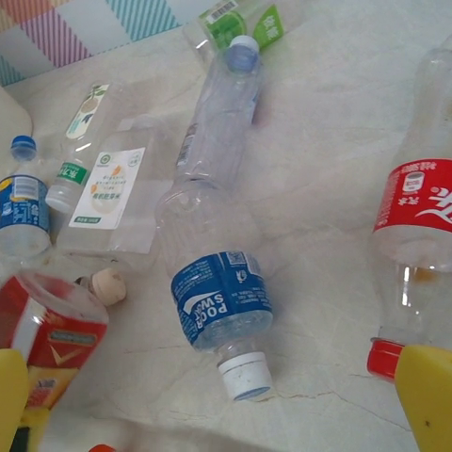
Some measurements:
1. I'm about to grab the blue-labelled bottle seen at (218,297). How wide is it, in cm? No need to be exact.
6 cm
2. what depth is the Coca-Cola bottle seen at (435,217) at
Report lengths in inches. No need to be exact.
8 in
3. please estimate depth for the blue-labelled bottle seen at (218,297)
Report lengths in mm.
236 mm
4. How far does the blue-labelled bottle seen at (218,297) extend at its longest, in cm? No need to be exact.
17 cm
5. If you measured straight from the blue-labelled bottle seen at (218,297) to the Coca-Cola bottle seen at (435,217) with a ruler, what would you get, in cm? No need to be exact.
13 cm
